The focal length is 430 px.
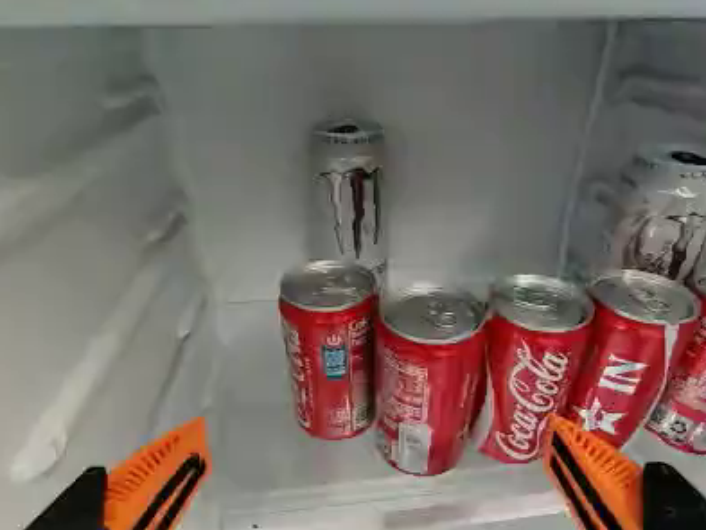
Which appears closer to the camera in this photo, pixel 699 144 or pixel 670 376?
pixel 670 376

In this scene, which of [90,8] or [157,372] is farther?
[157,372]

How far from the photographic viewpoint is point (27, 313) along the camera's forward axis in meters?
0.183

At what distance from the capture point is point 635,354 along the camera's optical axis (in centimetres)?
21.0

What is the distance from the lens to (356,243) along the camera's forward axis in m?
0.366

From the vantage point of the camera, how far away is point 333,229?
364mm

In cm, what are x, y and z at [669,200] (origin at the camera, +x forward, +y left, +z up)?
(24.9, -18.4, 3.7)

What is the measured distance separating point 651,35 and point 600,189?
11.9 cm

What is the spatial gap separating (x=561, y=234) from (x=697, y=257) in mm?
192

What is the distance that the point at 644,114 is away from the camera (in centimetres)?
35.0

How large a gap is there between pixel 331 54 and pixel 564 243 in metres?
0.286

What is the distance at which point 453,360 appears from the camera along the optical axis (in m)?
0.199

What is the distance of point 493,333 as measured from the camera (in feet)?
0.701

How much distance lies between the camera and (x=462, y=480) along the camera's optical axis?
23.2 centimetres

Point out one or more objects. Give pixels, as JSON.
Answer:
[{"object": "shelf", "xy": [261, 475]}]

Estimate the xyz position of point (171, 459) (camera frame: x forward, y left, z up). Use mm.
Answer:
(145, 64, -69)

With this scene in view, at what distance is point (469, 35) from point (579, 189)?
175 millimetres

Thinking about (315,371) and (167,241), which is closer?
(315,371)
